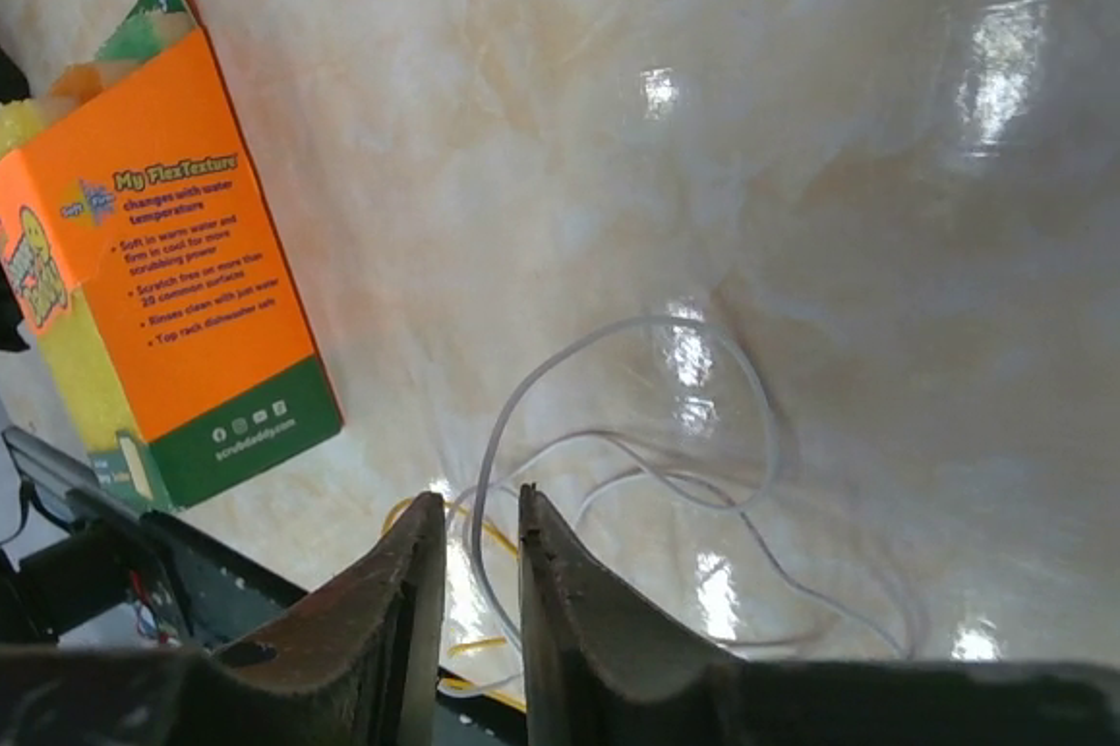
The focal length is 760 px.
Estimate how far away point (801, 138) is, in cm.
12.8
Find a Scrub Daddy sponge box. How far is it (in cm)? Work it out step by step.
Position in the image: (124, 217)
Edges: (84, 105), (244, 478)
Apparent size = sqrt((244 - 84)^2 + (478 - 105)^2) = 406 px
Real size ≈ 11.9 cm
Distance from the camera = focal length * real size / apparent size = 760 * 11.9 / 406 = 22.3 cm
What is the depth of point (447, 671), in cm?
29.5
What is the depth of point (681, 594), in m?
0.190
